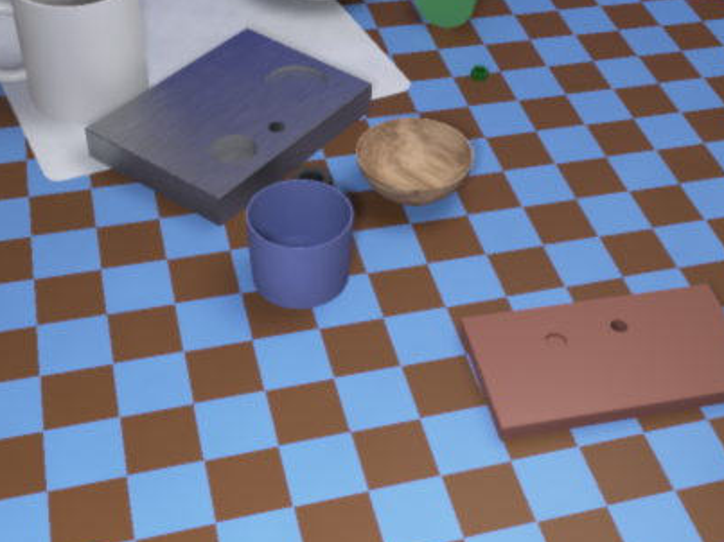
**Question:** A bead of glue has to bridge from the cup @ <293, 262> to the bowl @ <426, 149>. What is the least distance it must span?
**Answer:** 0.044 meters

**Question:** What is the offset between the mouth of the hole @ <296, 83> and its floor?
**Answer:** 0.003 meters

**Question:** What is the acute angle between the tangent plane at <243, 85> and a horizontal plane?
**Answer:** 0 degrees

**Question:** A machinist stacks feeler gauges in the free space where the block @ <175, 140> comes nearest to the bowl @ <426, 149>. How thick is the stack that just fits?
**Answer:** 0.037 meters

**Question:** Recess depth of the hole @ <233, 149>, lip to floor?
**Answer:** 0.010 meters

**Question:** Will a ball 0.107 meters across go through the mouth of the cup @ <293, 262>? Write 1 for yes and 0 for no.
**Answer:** 0

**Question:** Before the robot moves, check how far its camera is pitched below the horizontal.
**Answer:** 44 degrees

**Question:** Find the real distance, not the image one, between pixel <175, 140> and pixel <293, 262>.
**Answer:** 0.163 meters

